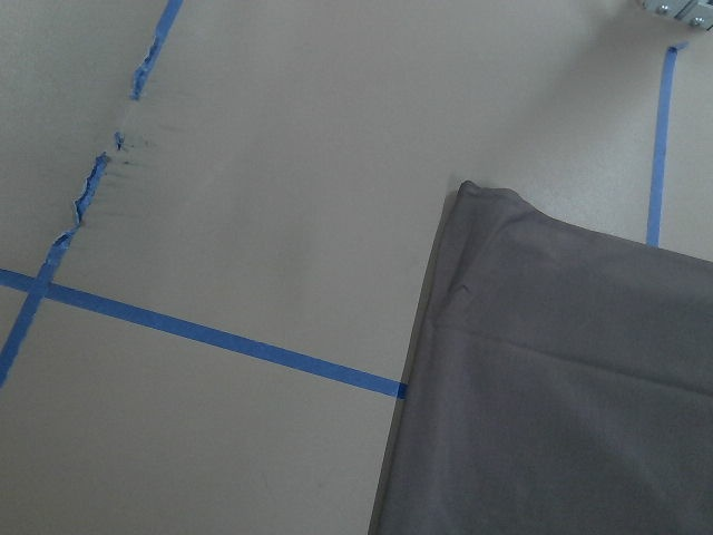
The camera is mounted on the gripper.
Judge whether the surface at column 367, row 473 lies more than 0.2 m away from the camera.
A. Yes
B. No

A

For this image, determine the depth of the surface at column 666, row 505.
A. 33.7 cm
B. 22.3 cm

A

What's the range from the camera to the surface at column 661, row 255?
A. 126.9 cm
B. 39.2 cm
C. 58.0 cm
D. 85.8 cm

B

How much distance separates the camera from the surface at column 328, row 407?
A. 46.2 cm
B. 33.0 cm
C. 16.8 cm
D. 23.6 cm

B

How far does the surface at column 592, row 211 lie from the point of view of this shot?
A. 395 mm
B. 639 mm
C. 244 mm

A

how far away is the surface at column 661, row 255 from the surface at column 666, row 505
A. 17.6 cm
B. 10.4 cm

A

